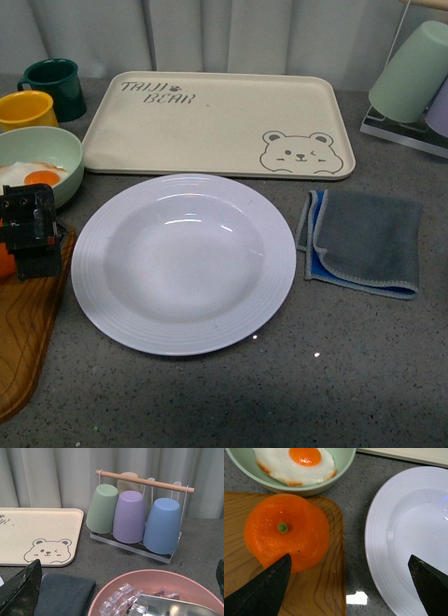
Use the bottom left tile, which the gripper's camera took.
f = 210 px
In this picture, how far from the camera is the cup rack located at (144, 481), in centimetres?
51.4cm or so.
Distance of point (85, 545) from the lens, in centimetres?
Its depth is about 58.5cm.
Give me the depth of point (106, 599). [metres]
It's 0.341m away.
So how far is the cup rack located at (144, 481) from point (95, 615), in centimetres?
About 33.1cm apart.
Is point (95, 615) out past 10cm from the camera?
Yes.
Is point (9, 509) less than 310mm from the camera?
No.
